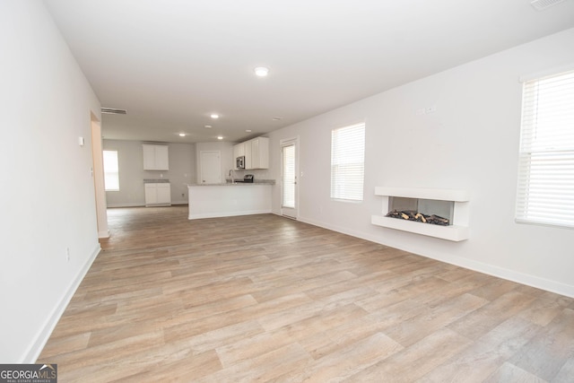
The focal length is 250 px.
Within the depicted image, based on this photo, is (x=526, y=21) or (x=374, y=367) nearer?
(x=374, y=367)

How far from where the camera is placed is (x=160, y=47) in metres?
2.58

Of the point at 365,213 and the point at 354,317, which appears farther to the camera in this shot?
the point at 365,213

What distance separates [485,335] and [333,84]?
3321 millimetres

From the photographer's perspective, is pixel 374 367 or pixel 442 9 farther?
pixel 442 9

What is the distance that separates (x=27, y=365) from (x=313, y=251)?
9.76 feet

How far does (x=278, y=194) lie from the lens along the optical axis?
7.30 metres

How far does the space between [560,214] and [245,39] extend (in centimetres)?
352

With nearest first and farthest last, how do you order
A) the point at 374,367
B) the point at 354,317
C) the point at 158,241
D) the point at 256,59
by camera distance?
the point at 374,367, the point at 354,317, the point at 256,59, the point at 158,241

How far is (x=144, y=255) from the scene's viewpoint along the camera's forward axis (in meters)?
3.53

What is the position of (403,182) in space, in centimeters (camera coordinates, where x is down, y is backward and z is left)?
(-14, -376, -177)

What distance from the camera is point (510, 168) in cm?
268

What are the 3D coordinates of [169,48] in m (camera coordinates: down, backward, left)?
(-1.51, -2.62, 1.25)

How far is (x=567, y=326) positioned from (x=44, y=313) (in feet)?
12.5

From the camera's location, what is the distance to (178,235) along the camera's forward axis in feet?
15.5

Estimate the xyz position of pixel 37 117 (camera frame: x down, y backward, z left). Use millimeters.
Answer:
(-519, -1722, 1742)

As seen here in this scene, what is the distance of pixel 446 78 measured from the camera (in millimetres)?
3199

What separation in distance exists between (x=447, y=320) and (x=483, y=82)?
2.66 m

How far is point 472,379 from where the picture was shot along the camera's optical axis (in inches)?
54.3

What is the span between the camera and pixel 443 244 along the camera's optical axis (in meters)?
3.30

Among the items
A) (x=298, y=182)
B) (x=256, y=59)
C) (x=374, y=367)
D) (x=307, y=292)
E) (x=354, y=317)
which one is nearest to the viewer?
(x=374, y=367)

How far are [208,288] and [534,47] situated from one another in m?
4.12

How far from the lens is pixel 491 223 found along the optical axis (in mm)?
2842
